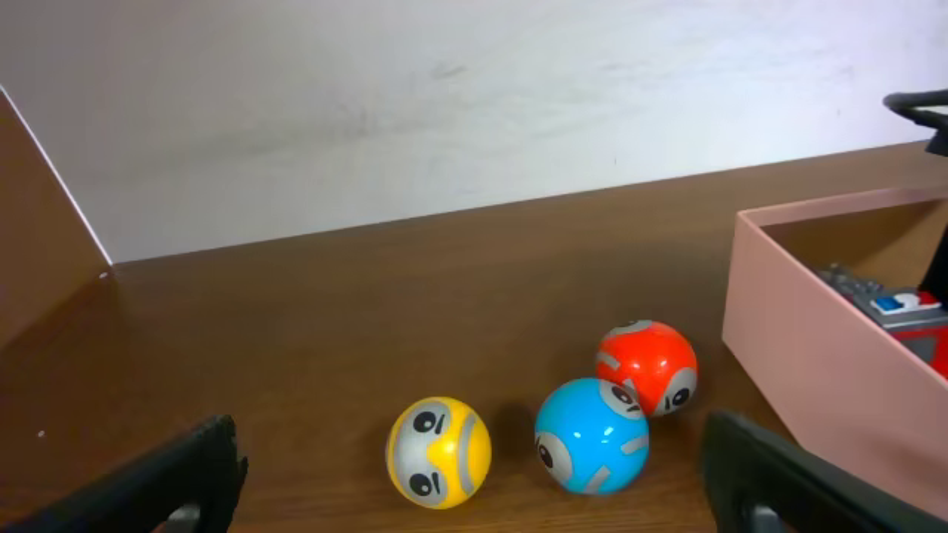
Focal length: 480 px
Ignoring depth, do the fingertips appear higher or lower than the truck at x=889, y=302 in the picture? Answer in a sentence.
The fingertips are lower in the picture.

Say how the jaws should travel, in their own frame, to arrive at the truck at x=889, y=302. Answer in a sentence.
It's 22 centimeters to the right, 6 centimeters down and 15 centimeters forward.

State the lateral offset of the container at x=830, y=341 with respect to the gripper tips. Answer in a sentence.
To line the gripper up with the container at x=830, y=341, it needs to move 17 centimeters to the right.

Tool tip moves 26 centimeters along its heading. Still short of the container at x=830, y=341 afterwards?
no

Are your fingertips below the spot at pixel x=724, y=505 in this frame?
No.

